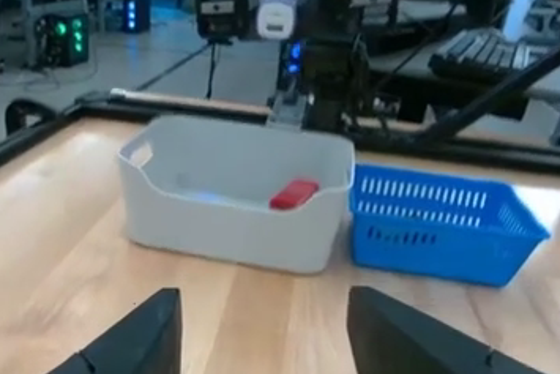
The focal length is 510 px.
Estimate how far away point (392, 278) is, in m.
0.42
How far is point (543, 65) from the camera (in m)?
0.63
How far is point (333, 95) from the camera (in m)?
0.70
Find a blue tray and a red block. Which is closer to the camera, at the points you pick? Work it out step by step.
Blue tray: pixel (444, 226), depth: about 39.4 cm
Red block: pixel (286, 196), depth: about 44.2 cm
Compare the depths: 39.4 < 44.2
Closer: blue tray
